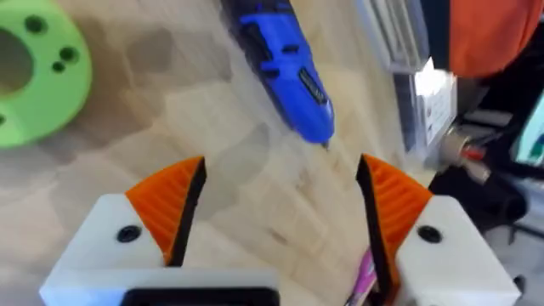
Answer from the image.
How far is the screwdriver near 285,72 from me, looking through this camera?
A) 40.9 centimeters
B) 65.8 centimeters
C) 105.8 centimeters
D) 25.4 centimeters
D
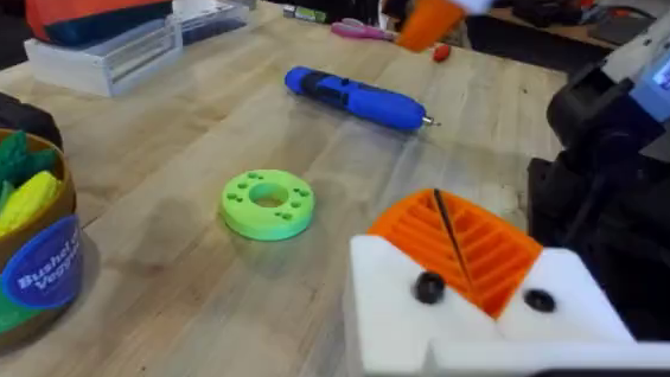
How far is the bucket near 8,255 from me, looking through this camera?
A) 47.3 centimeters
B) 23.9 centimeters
B
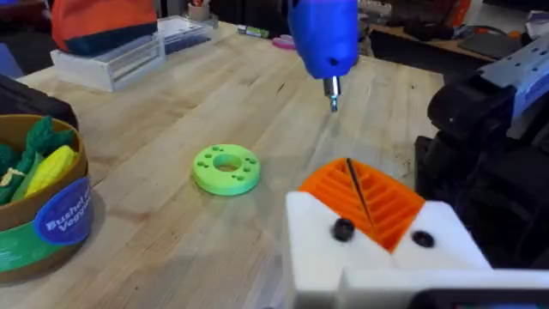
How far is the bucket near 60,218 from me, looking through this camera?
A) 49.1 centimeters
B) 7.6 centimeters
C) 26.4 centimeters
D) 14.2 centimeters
C
